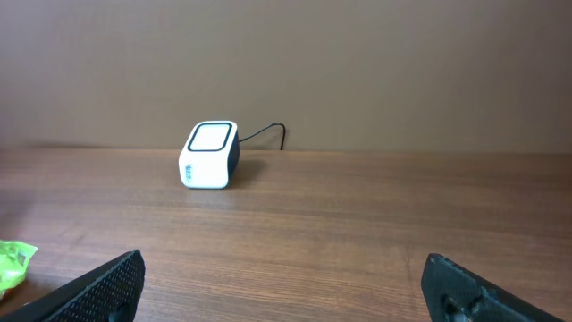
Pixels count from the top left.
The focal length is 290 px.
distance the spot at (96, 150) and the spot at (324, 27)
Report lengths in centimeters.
About 61.3 cm.
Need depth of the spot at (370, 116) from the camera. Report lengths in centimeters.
Around 57.8 cm.
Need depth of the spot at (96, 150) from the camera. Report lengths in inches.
Close to 28.2 in.
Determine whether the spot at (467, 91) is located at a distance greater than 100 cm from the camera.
No
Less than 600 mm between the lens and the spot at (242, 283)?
Yes
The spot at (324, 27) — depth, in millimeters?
That's 520 mm.
